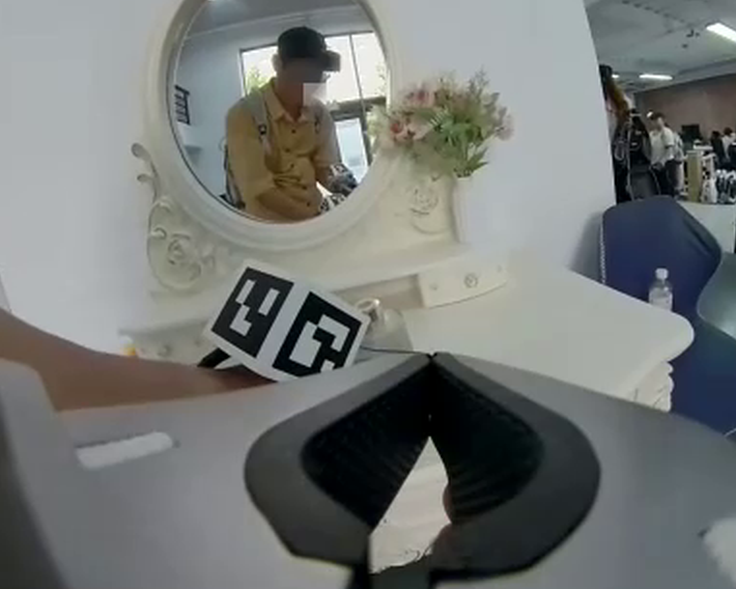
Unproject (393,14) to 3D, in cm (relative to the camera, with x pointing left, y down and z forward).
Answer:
(-2.3, -54.1, 40.5)

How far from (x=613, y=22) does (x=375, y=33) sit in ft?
12.721

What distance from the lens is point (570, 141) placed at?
56.5 cm

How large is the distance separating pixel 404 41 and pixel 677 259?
89.6 centimetres

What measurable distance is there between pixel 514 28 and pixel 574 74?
0.228 metres

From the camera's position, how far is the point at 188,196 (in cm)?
51.5

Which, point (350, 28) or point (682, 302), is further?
point (682, 302)

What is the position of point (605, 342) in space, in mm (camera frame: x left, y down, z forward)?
(-288, 78, 299)

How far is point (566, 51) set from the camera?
471mm

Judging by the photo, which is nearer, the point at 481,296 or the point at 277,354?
the point at 277,354

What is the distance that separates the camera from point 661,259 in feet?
1.761

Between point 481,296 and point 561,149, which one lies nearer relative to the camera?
point 481,296

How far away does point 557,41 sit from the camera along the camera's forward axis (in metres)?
0.457

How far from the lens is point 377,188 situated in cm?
53.5

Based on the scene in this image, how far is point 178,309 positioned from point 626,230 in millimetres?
1032

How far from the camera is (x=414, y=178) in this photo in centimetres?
53.4

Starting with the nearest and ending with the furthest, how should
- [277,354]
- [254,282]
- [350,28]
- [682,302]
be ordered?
[277,354]
[254,282]
[350,28]
[682,302]

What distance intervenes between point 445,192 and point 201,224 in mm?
484

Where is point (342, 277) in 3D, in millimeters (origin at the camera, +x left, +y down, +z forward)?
(44, -30, 523)

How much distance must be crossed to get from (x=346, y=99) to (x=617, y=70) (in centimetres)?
533.5

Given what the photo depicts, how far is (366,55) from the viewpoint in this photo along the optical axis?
44.9 cm

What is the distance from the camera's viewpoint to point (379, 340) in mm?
304

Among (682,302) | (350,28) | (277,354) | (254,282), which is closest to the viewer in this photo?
(277,354)
